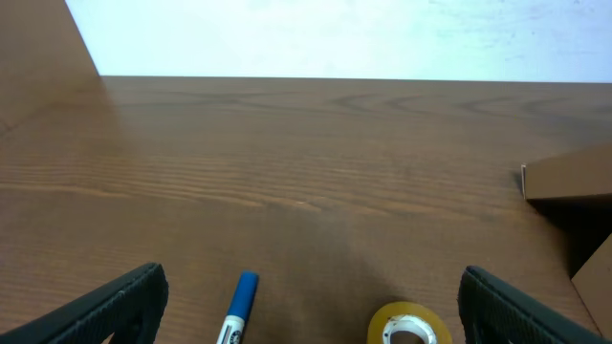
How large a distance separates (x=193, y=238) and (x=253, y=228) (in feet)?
0.194

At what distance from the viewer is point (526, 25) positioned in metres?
0.480

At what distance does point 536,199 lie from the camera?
304 millimetres

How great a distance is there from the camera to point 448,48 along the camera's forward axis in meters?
0.517

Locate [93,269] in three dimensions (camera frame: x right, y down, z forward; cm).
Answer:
(-19.6, 8.9, 28.0)

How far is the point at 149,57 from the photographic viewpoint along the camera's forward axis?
2.021 feet

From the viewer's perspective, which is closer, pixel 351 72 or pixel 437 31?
pixel 437 31

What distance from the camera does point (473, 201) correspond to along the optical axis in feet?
1.075

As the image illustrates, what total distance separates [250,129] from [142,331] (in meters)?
0.389

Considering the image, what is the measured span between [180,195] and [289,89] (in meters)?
0.294

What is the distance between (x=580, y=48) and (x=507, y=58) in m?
0.105

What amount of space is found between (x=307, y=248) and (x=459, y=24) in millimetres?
441

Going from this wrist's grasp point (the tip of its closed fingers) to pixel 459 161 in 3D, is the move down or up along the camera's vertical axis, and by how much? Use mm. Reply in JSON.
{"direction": "up", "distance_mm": 47}

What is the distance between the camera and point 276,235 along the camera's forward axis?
30.3 cm

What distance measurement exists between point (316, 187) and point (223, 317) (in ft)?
0.547

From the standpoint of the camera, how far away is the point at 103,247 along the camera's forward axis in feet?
0.986

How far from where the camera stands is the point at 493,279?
8.3cm

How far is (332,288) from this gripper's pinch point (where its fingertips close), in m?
0.175

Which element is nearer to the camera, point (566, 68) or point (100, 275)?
point (100, 275)

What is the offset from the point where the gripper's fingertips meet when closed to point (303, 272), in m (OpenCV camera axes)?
(-0.003, 0.053, 0.174)

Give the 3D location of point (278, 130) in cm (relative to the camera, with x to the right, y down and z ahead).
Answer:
(-4.3, -6.1, 45.2)

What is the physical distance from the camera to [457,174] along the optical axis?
36.1 cm

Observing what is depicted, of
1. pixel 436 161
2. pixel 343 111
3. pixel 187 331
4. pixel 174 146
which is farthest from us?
pixel 343 111

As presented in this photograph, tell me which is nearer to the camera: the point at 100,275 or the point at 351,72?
the point at 100,275

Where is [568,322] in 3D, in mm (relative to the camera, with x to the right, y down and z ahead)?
(53, 31, 63)

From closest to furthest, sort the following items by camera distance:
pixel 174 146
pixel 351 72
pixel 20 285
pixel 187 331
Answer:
pixel 187 331 → pixel 20 285 → pixel 174 146 → pixel 351 72

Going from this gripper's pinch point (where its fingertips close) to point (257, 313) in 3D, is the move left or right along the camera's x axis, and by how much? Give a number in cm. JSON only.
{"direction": "left", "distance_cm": 3.9}
